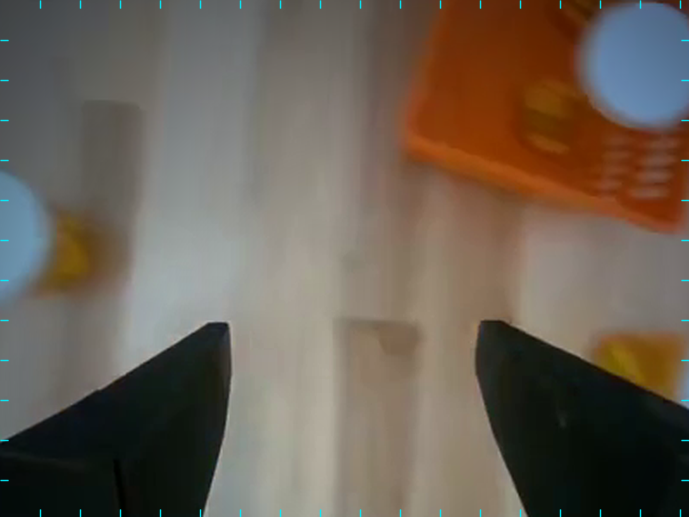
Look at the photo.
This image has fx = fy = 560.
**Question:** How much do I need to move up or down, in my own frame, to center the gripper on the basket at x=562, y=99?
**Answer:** Up by 33 mm

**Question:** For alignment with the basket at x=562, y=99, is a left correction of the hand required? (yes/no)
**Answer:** No

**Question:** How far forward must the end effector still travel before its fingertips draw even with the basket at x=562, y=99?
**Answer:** Approximately 173 mm

